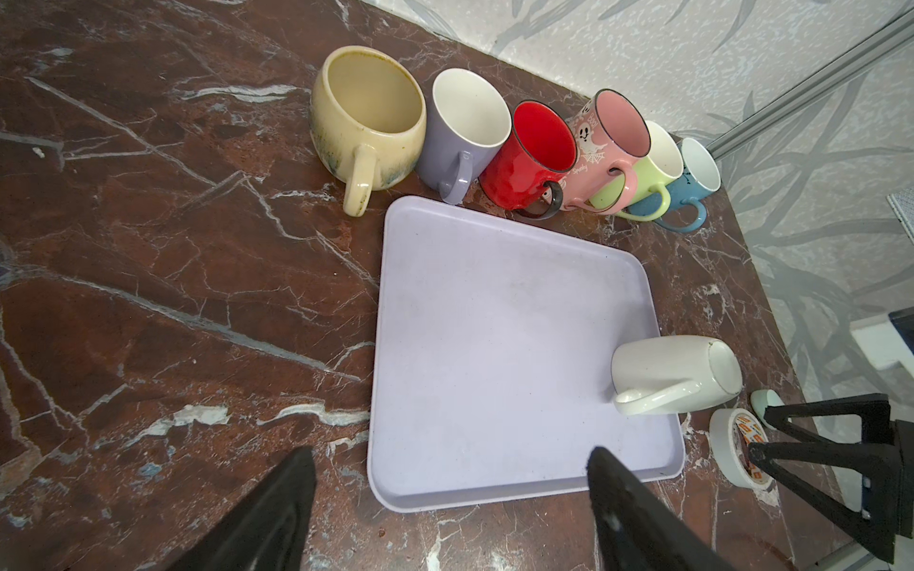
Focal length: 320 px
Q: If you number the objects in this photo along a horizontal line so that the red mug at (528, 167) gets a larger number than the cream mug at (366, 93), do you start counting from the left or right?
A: Left
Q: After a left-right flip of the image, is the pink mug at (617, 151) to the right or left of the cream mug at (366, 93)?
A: Left
